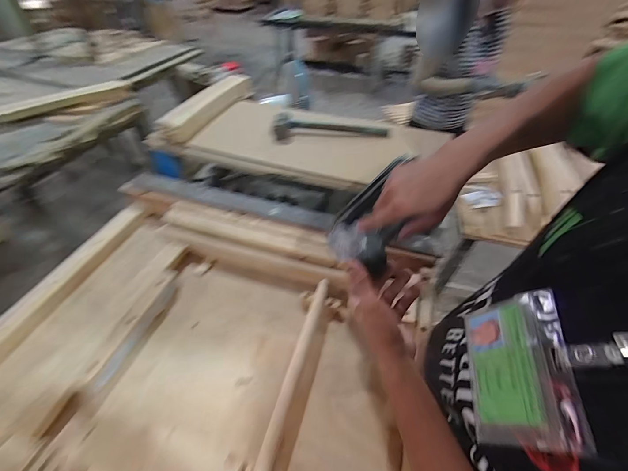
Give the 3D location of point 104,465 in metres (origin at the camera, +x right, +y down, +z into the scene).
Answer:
(-0.296, 0.325, 0.395)

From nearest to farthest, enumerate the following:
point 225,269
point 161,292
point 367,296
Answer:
point 367,296
point 161,292
point 225,269

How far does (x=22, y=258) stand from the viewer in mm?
1621

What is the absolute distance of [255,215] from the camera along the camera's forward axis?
2.177 ft

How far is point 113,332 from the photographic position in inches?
19.81

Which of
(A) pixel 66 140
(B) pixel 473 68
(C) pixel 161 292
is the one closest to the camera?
(C) pixel 161 292

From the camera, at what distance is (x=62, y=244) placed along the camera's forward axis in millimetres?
1765

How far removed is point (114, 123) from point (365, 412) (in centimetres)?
136.0

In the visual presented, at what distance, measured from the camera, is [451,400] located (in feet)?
1.076

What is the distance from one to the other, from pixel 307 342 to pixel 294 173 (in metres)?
0.391

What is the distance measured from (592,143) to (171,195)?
2.614 ft

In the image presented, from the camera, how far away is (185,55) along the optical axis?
1675 mm

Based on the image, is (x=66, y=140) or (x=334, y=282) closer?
(x=334, y=282)

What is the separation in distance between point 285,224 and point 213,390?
1.160ft

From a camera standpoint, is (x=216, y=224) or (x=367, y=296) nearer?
(x=367, y=296)

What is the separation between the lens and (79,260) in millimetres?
612

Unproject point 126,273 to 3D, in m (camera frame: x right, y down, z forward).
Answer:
(-0.412, 0.084, 0.614)

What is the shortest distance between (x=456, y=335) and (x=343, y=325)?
238 mm

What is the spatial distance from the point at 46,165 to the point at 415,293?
118.5cm

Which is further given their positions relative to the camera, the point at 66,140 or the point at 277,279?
the point at 66,140

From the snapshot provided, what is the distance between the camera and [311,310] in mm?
541

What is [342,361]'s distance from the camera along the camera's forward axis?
1.698ft

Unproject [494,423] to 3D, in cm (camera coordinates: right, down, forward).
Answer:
(13.5, 14.0, 20.9)
